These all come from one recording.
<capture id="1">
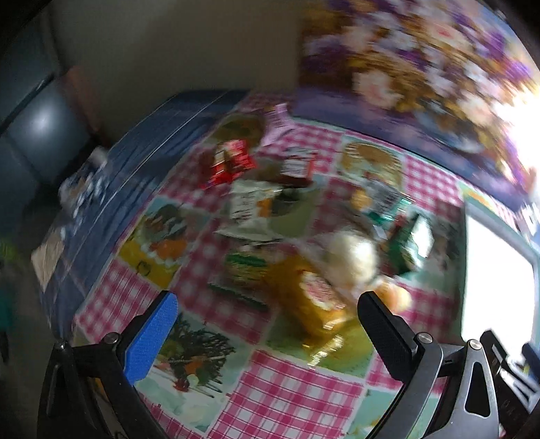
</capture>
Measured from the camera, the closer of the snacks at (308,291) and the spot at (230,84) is the snacks at (308,291).
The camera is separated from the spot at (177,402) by 16 centimetres.
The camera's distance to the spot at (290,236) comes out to 26 centimetres.
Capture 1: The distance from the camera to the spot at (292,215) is 28 centimetres.
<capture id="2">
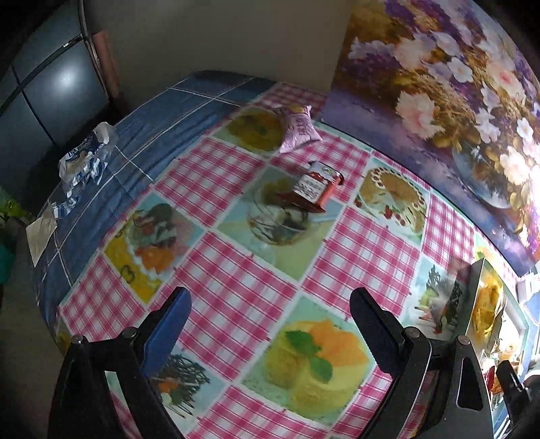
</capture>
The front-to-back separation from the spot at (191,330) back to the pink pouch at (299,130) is 8 centimetres.
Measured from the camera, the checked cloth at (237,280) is 21 centimetres away.
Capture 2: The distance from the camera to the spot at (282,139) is 28 centimetres.
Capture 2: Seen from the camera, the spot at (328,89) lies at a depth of 36 centimetres.
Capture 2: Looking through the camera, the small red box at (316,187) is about 24 centimetres away.
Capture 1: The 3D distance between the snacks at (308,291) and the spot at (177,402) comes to 20 centimetres.
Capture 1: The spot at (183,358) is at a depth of 19 centimetres.
